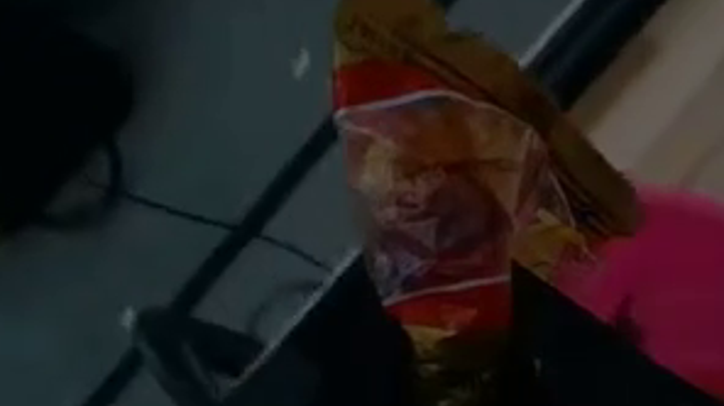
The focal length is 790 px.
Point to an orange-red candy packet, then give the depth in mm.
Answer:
[434, 199], 84 mm

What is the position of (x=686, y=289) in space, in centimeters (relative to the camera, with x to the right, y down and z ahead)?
(8.2, 2.2, 20.1)

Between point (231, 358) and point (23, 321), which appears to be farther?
point (23, 321)

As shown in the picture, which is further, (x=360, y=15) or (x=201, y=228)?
(x=201, y=228)

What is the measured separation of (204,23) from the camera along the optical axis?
7.178 ft

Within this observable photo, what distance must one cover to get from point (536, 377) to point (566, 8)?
30.9 centimetres

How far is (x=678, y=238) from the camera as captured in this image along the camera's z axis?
0.193 m

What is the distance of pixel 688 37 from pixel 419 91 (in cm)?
28.2

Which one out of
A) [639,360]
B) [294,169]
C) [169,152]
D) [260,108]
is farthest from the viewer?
[169,152]

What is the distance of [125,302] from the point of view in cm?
191.7

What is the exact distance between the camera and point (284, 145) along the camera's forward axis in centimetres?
178.1

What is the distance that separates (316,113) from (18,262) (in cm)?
110.4

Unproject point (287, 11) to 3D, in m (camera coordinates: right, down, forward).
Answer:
(-0.188, -0.486, 1.977)

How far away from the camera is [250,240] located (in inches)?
68.02

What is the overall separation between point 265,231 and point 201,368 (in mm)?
1328

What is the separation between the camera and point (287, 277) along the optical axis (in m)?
1.626

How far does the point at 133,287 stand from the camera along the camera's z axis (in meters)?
1.925

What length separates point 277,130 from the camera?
1.819 metres
